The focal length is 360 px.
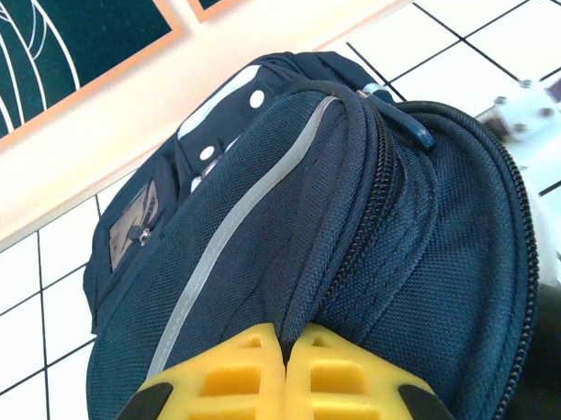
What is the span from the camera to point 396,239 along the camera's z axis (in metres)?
0.09

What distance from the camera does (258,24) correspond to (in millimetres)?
447

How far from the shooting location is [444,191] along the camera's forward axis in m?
0.10

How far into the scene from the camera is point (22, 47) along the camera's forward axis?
1.226 ft

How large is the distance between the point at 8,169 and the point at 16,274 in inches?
5.57

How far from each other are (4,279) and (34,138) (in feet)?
0.66

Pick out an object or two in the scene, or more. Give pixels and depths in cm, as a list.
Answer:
- tiles [62, 254]: 47.3 cm
- student bag [264, 264]: 11.3 cm

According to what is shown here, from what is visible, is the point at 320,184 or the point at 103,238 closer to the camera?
the point at 320,184

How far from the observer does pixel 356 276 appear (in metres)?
0.09

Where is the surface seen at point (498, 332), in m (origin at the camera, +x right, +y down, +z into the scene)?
(0.048, 0.027, 0.079)

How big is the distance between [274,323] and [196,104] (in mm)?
452

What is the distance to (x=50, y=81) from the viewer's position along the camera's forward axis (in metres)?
0.41

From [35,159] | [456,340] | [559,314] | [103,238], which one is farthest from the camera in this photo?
[35,159]

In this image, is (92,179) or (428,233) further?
(92,179)

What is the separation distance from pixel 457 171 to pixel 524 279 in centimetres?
3.1

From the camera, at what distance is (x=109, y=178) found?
50.7 centimetres

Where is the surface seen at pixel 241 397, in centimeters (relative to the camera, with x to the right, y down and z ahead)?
(-0.7, 3.1, 6.0)

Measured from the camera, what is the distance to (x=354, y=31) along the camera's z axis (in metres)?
0.48
